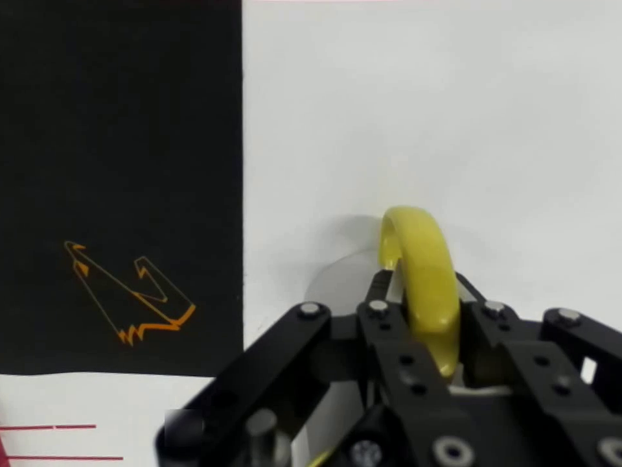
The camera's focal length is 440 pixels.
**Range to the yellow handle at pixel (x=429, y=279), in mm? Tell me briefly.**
The yellow handle at pixel (x=429, y=279) sits about 136 millimetres away.

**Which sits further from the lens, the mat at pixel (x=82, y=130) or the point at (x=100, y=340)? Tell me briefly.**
The point at (x=100, y=340) is farther.

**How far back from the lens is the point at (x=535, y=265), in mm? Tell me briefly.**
It's roughly 213 millimetres from the lens.

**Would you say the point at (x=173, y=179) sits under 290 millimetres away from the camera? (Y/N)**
Y

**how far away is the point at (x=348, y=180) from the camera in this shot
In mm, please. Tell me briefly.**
The point at (x=348, y=180) sits about 193 millimetres away.

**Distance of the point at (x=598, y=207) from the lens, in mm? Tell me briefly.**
It's roughly 198 millimetres from the lens.

